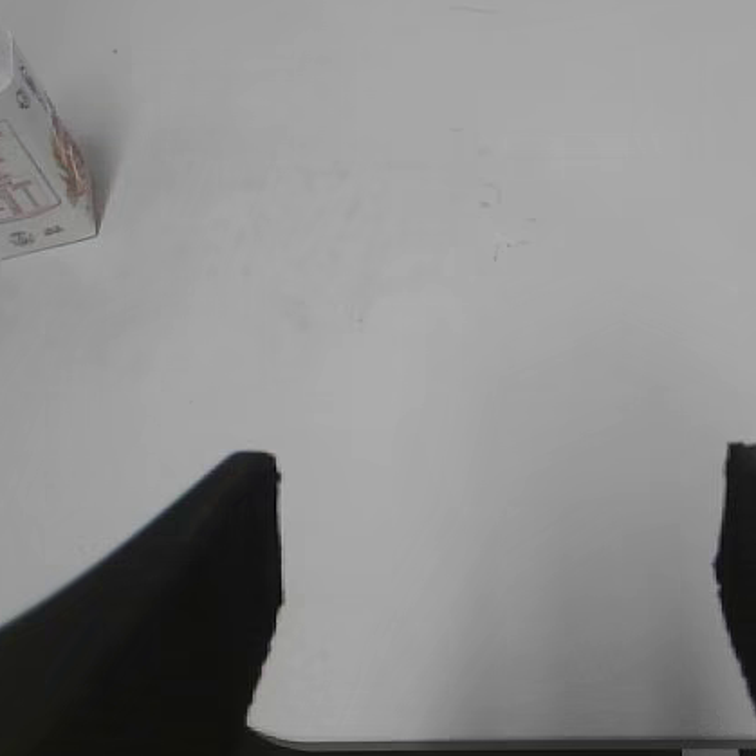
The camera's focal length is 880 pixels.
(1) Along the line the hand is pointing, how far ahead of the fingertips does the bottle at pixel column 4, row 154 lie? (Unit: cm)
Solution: 29.8
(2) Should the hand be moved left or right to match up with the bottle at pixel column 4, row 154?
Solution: left
